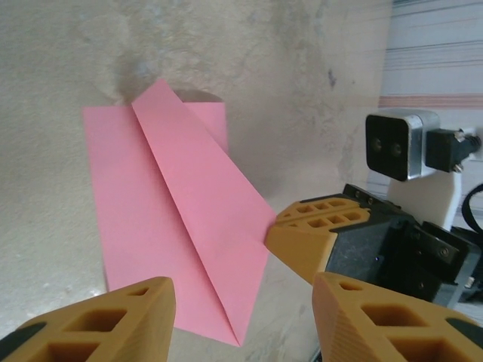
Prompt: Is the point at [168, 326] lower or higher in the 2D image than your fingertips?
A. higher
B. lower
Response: B

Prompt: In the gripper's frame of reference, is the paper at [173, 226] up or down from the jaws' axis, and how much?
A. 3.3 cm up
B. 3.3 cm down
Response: B

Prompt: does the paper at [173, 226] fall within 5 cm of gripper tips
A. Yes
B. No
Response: B

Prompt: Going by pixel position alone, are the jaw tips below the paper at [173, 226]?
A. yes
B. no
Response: A

